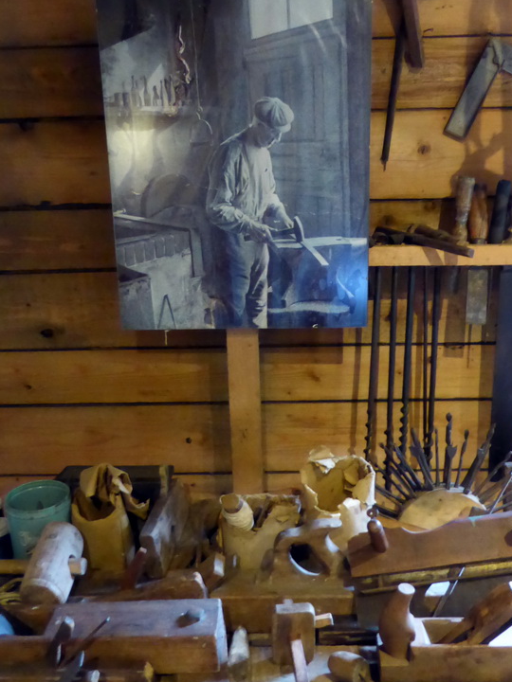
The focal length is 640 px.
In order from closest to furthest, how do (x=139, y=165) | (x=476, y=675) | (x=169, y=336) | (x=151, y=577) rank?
(x=476, y=675)
(x=151, y=577)
(x=139, y=165)
(x=169, y=336)

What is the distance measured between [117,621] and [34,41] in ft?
4.17

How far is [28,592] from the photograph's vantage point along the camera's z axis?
1082mm

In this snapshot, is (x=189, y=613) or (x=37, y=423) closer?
(x=189, y=613)

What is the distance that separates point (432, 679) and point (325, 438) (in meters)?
0.82

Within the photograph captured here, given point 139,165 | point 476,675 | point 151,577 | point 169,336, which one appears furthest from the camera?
point 169,336

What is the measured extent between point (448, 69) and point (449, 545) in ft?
3.46

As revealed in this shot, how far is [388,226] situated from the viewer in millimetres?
1567

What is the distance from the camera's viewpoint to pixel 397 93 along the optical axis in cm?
150

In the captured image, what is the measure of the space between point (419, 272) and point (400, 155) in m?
0.29

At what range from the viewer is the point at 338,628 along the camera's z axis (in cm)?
110

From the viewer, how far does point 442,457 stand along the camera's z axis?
1758 mm

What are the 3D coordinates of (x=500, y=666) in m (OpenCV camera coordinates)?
(0.38, 0.51, 0.97)

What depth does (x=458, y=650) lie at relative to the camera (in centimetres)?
97

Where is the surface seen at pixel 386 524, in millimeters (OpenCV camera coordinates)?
(319, 449, 1543)

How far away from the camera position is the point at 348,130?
1395mm

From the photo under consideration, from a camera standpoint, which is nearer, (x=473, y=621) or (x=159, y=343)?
(x=473, y=621)

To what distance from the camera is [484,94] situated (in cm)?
147

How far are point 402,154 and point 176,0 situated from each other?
603 millimetres

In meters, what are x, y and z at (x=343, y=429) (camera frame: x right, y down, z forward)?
(0.24, 0.24, 1.75)

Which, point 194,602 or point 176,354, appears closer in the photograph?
point 194,602

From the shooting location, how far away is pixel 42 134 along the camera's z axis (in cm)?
156

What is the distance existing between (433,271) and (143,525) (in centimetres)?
93
